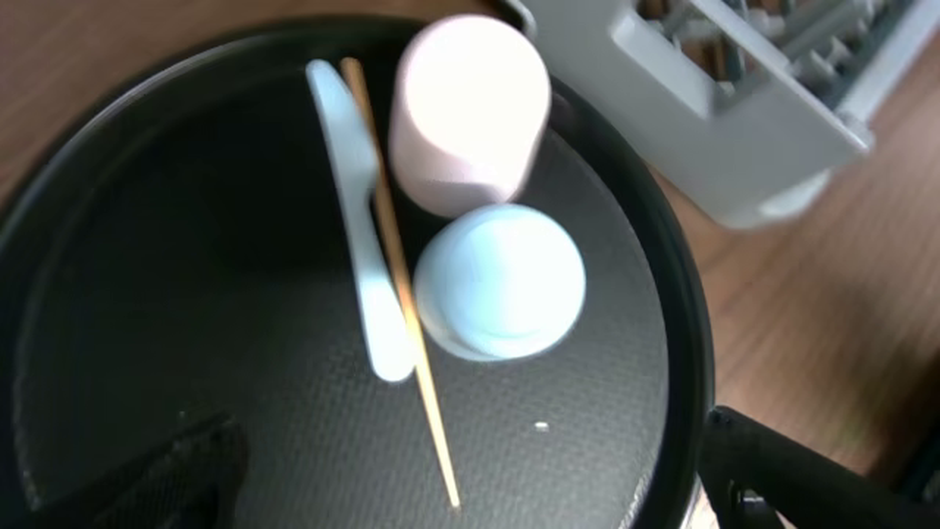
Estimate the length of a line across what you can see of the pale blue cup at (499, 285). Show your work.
True span ≈ 5.7 cm
Edges: (489, 206), (510, 359)
Apparent span = √((510 − 489)² + (359 − 206)²) = 154 px
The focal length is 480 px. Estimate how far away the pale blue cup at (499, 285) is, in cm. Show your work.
Distance from the camera = focal length × true span / apparent span = 480 × 5.7 / 154 = 17.8 cm
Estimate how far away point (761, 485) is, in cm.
7.6
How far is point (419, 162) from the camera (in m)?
0.204
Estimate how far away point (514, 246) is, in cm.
17.5
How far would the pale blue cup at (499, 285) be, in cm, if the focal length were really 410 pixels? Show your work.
Distance from the camera = focal length × true span / apparent span = 410 × 5.7 / 154 = 15.2 cm
